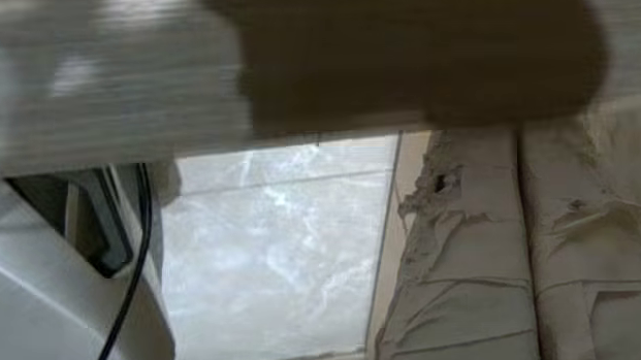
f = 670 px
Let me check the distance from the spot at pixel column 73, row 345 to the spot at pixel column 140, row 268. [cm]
7.3

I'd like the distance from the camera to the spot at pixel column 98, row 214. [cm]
53.3

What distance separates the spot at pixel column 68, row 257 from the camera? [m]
0.521

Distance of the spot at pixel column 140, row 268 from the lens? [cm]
58.1

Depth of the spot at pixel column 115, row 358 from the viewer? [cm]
54.8

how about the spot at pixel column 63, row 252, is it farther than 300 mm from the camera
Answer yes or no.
yes

